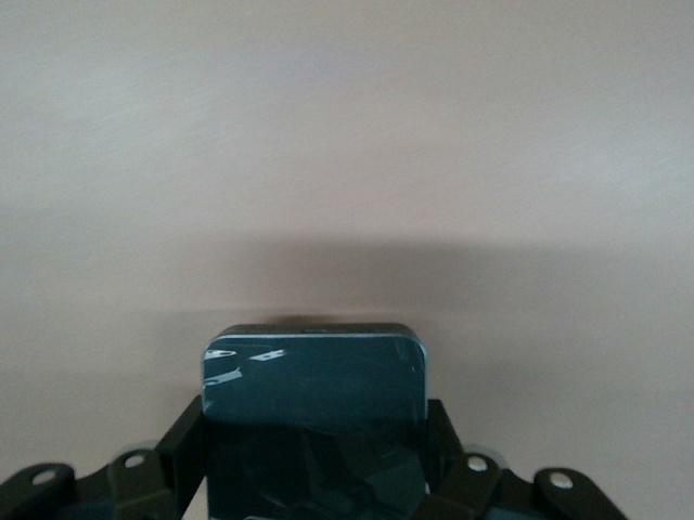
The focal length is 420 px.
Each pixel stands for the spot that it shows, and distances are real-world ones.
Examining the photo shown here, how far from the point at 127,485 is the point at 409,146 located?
0.490 feet

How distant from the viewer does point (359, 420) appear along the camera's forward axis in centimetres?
13.4

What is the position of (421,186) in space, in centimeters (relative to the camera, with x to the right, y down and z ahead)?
(3.0, -3.2, 17.8)

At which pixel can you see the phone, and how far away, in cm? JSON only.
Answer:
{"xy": [315, 378], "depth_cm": 13.3}

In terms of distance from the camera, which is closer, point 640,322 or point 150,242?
point 150,242

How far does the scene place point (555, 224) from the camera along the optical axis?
0.186 meters

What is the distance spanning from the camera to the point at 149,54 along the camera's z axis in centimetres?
16.1

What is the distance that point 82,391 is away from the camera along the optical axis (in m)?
0.178

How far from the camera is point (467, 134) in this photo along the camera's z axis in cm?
17.7

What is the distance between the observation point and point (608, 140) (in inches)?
7.19

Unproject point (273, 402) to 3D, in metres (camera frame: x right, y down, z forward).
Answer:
(-0.024, 0.045, 0.133)

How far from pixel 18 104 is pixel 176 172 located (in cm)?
6.3

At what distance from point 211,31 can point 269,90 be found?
0.031 metres

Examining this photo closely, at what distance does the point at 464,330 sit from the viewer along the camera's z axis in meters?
0.190

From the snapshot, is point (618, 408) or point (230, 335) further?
point (618, 408)

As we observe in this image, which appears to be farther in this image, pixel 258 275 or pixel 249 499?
pixel 258 275

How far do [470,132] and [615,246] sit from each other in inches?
3.39

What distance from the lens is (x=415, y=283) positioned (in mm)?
184
